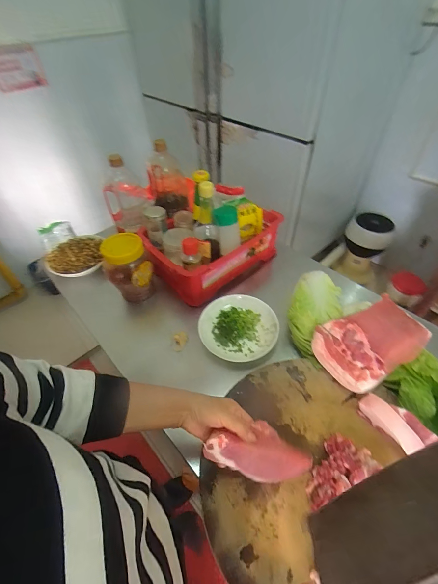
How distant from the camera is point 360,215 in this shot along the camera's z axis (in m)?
1.705

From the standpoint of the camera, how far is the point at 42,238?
5.408 ft

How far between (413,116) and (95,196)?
5.844 feet

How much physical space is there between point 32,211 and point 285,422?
5.623 feet

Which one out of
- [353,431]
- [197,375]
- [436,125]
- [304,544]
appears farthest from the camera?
[436,125]

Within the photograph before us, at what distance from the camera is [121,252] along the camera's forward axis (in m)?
0.634

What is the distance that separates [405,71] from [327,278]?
4.419 feet

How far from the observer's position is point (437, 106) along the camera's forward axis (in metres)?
1.355

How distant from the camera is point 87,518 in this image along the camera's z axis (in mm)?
184

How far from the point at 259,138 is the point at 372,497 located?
4.275ft

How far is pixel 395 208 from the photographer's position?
164.9cm

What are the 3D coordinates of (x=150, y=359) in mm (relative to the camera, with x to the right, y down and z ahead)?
(-159, 157, 641)

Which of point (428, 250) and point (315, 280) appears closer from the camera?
point (315, 280)

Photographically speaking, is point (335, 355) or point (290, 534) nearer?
point (290, 534)

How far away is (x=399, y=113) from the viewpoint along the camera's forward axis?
4.836 feet

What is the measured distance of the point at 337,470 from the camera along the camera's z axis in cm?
42.5

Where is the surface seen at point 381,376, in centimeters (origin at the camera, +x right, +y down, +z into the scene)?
(28.4, 14.8, 48.7)

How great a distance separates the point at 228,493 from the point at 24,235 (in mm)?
1756

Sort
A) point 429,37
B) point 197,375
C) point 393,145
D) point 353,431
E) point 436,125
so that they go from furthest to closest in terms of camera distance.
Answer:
1. point 393,145
2. point 436,125
3. point 429,37
4. point 197,375
5. point 353,431

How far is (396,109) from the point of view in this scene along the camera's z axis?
1.472 m

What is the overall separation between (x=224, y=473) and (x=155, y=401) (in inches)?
6.59

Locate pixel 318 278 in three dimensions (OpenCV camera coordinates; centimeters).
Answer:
(23.7, -3.1, 66.3)
